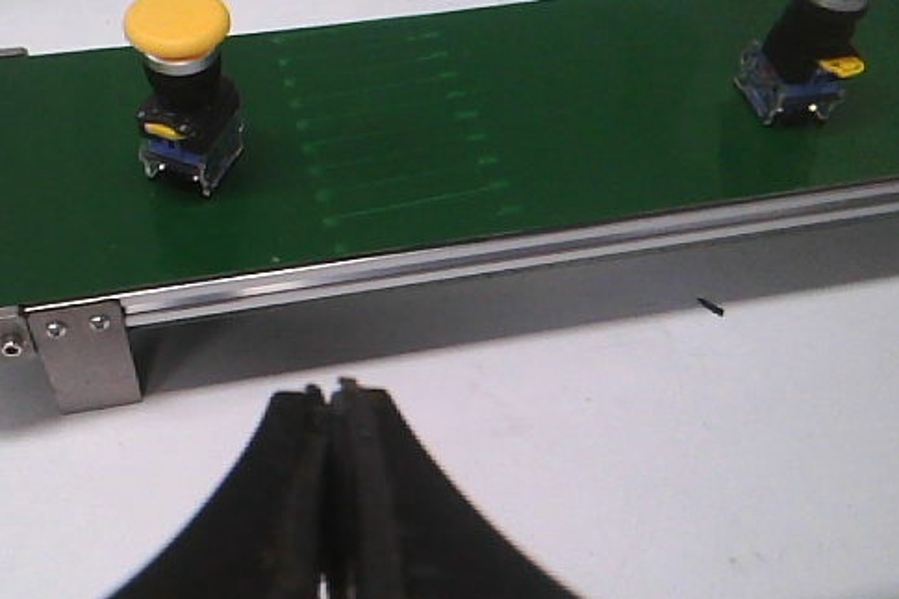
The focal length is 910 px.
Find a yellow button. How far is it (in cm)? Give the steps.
Location: (175, 23)
Endpoints: (125, 24), (228, 24)
Size in pixels = 228 − 125 = 103 px
Physical size ≈ 3.6 cm
Distance from the camera = focal length × physical size ÷ size in pixels = 910 × 3.6 ÷ 103 = 31.8 cm
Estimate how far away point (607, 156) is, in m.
0.387
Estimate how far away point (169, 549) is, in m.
0.078
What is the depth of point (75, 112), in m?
0.401
